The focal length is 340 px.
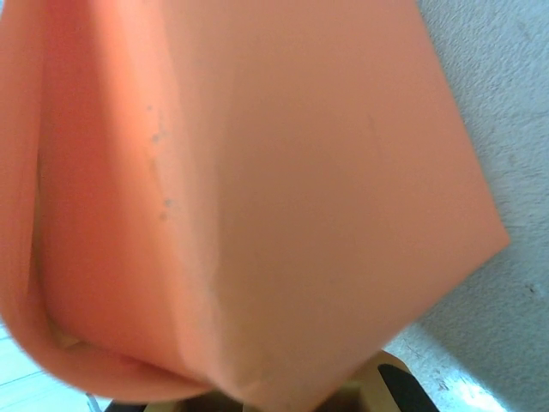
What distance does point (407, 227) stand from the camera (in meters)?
0.065

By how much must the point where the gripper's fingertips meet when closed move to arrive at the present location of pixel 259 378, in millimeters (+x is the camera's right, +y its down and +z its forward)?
(-3, -6, -40)

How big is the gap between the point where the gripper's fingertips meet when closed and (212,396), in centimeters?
3.6

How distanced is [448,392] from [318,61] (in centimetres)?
8.8

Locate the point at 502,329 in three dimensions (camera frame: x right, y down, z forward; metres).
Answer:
(0.052, 0.028, 0.076)

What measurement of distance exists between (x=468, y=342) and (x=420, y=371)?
0.059ft

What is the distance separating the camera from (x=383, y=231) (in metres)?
0.063

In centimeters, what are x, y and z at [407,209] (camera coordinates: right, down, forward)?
(2.7, 0.1, 6.6)

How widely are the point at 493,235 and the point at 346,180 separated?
38mm

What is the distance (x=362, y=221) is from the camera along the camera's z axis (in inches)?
2.43

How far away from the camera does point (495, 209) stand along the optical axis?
2.91 inches

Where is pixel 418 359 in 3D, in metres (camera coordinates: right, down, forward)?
(0.040, 0.043, 0.093)

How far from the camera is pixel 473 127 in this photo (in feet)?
0.248

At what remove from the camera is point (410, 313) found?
0.213 ft

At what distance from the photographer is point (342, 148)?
6.2 cm

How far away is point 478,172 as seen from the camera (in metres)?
0.075

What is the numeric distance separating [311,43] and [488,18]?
4.1 centimetres

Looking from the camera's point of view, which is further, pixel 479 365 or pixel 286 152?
pixel 479 365

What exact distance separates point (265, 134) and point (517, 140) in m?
0.054

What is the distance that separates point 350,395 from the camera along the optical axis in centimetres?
6.0
